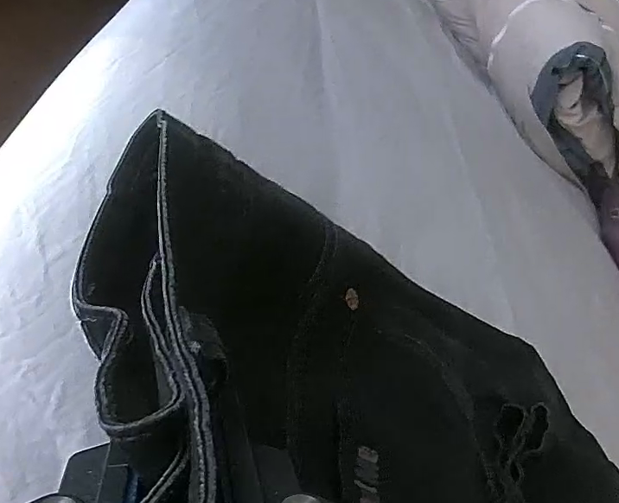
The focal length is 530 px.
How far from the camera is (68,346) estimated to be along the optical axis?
0.558 ft

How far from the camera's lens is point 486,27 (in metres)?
0.964

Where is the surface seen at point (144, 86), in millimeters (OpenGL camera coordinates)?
(-86, 91, -272)

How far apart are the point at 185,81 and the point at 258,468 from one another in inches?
10.15

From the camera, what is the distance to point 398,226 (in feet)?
1.324

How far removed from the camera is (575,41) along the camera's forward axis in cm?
82.8

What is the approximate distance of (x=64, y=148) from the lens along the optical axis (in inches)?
8.40

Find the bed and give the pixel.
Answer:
(279,40)

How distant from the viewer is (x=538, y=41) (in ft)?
2.829

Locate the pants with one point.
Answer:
(366, 368)

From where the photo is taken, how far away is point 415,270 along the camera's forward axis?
0.390m

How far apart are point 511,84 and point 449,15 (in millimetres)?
265

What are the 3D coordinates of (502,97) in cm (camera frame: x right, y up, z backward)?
(39.4, 30.2, -98.6)

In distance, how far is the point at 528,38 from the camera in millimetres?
875
